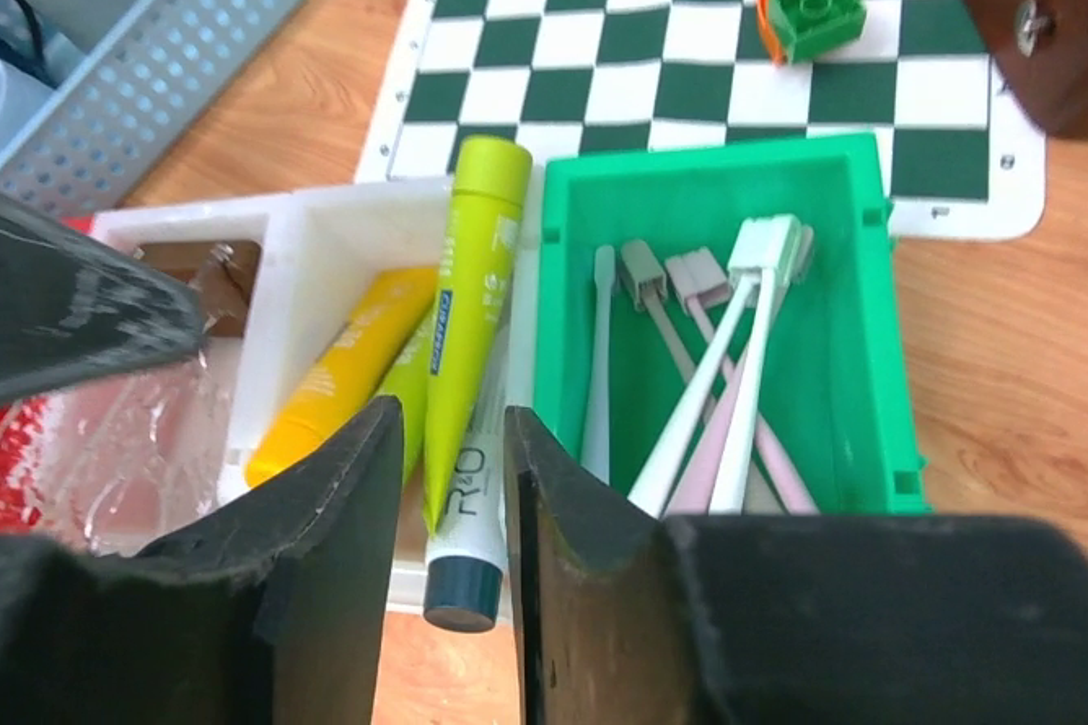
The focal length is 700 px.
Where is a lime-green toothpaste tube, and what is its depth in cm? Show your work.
Position in the image: (492, 162)
Edge pixels: (427, 521), (499, 138)
Size in the image = √((499 − 427)² + (521 − 138)²) = 390 px
True size ≈ 14.6 cm
Distance from the camera = focal length × true size ÷ size in the image = 700 × 14.6 ÷ 390 = 26.2 cm
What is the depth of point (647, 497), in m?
0.258
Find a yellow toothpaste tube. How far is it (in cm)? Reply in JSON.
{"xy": [339, 383], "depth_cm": 29.3}
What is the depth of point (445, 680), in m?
0.309
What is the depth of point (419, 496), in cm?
29.1
